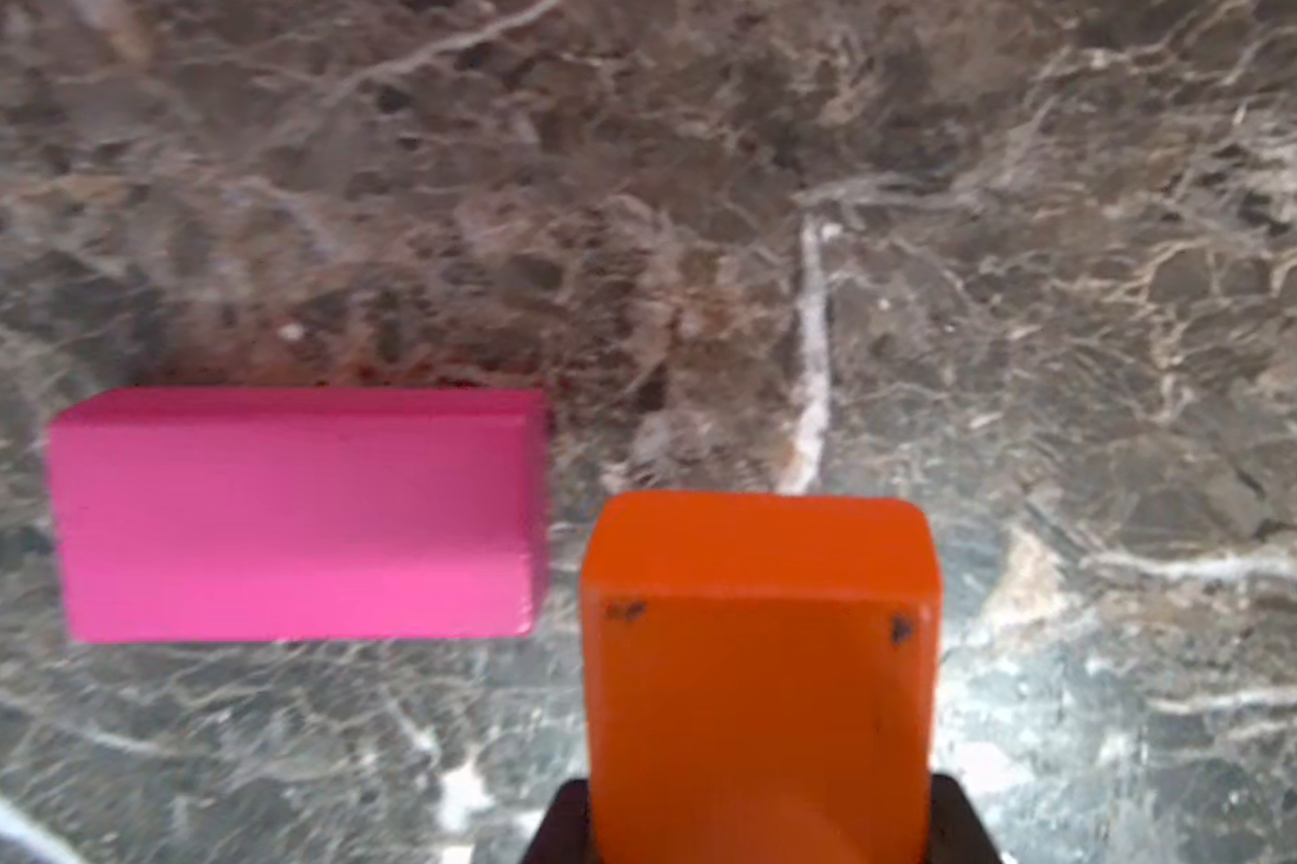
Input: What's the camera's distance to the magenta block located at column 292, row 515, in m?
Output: About 0.119 meters.
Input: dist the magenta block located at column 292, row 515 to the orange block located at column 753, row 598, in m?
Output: About 0.074 meters.
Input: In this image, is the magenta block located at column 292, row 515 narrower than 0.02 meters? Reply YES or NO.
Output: NO.
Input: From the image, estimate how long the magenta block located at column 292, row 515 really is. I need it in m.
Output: About 0.062 meters.
